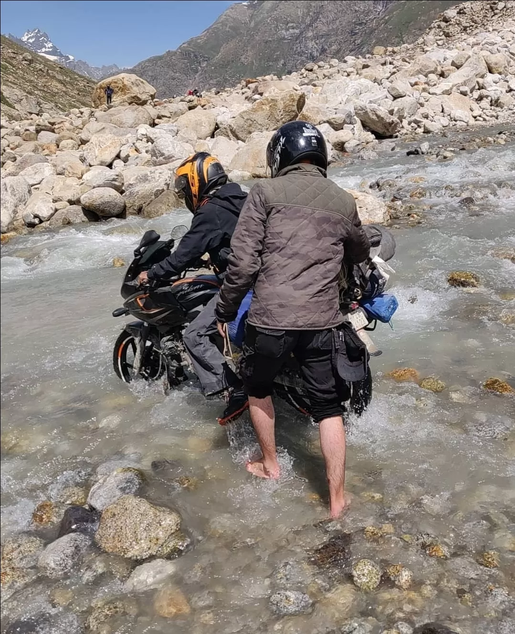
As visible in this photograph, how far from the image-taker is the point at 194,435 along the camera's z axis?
4715 millimetres

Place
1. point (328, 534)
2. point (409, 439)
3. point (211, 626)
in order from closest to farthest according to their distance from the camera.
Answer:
1. point (211, 626)
2. point (328, 534)
3. point (409, 439)

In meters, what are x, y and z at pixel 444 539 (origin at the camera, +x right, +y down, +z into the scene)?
(1.15, 1.36, 3.21)

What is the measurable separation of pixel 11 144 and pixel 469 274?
1957 centimetres

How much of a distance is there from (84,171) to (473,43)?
86.6ft

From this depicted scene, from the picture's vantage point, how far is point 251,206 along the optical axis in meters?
3.19

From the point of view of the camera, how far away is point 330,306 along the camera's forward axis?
10.9ft

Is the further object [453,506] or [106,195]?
[106,195]

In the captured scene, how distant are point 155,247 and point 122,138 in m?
17.4

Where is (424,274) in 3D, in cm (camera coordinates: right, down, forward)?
(264, -67, 830)

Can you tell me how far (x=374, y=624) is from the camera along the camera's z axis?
2.68 meters

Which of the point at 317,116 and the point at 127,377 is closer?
the point at 127,377

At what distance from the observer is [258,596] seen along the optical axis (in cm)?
297

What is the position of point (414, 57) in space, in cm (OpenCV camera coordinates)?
(959, -1586, 3195)

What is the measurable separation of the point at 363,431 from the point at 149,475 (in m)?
1.82

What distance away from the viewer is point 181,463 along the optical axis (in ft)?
14.2

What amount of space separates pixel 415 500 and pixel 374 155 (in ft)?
53.8

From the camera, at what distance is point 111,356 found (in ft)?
21.0

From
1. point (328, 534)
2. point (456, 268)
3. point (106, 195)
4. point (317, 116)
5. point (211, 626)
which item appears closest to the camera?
point (211, 626)

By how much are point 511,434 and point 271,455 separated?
1943mm

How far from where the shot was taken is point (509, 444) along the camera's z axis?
4.05 meters

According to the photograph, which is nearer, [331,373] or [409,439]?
[331,373]

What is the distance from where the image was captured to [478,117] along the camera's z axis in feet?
74.3
